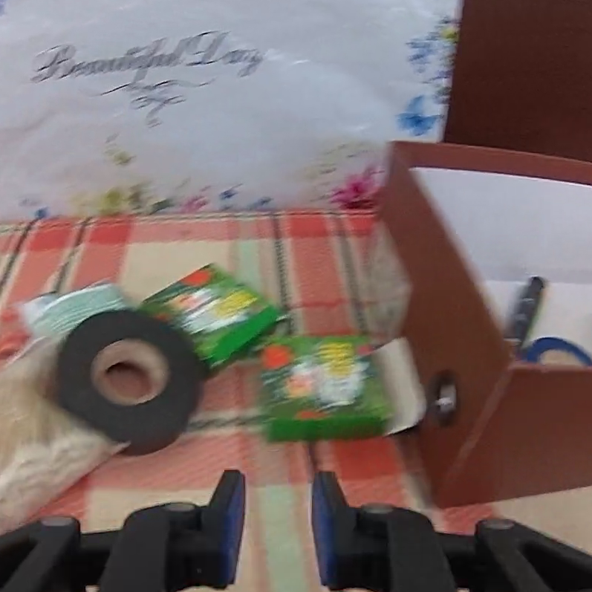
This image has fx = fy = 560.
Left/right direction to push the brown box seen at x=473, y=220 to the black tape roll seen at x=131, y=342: left.
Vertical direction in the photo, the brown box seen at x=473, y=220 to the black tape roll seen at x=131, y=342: down.
